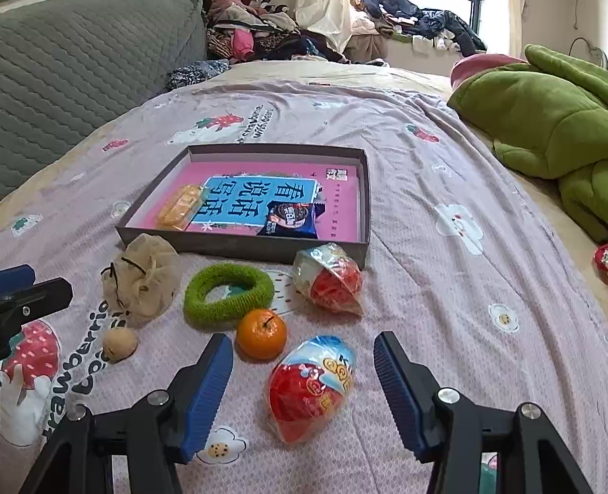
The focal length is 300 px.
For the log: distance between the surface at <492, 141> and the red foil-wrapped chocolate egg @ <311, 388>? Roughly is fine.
70 cm

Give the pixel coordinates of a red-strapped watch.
can't see any red-strapped watch

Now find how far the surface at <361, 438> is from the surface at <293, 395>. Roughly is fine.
7 cm

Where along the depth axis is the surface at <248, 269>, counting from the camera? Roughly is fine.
27 cm

